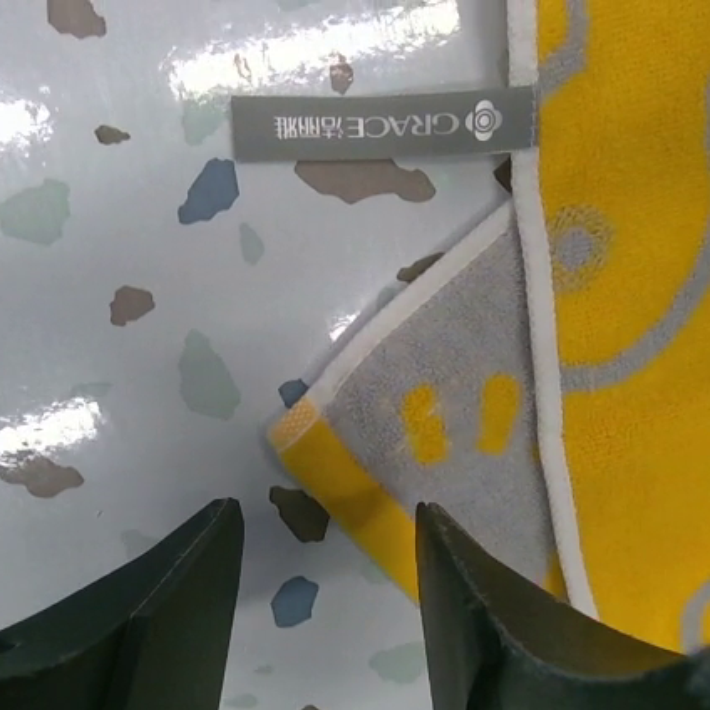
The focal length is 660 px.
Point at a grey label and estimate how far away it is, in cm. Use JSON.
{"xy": [384, 123], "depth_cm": 14.0}
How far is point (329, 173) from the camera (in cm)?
14.1
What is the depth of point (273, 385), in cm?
15.3
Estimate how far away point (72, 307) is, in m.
0.137
